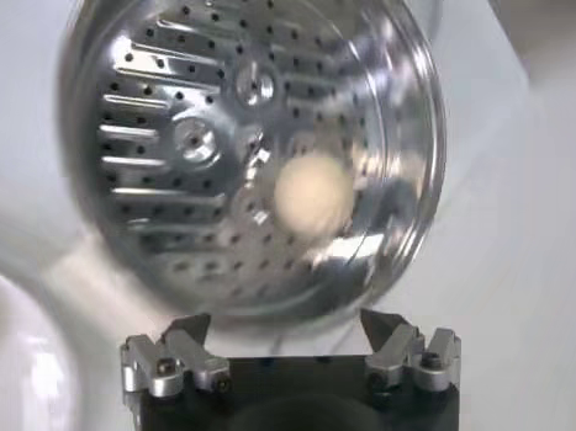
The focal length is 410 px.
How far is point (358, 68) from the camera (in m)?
0.36
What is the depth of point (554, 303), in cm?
72.9
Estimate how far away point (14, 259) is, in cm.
40.4
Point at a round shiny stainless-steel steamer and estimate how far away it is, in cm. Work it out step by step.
Location: (212, 89)
Opposite edges: (67, 161), (443, 161)
Apparent size = 443 − 67 = 376 px
True size ≈ 28.8 cm
Distance = focal length × true size / apparent size = 410 × 28.8 / 376 = 31.4 cm
